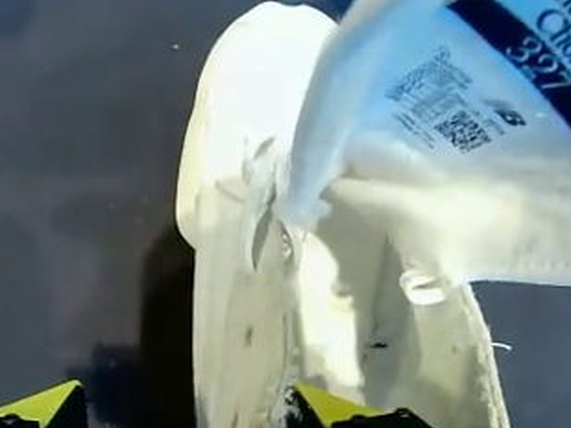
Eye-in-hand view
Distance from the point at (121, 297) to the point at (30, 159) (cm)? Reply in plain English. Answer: 9.3 cm or so.
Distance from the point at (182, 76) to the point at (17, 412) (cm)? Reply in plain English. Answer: 18.8 cm or so.
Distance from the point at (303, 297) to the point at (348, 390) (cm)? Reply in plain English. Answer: 4.5 cm or so.
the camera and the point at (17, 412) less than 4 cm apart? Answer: no
